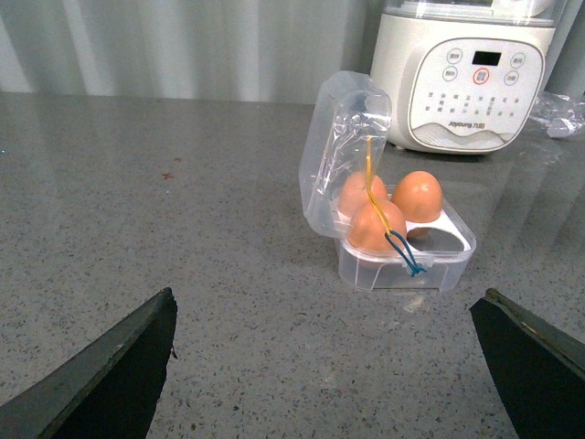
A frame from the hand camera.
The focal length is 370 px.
Please tell me the depth of the spot at [164, 267] as seen from the camera. (in millimetres) Just the number. -> 277
farther from camera: the spot at [64, 122] than the spot at [420, 258]? Write 1 for yes and 0 for no. -> 1
Distance of the spot at [130, 293] from the lens? (in millimetres) Just the number. -> 252
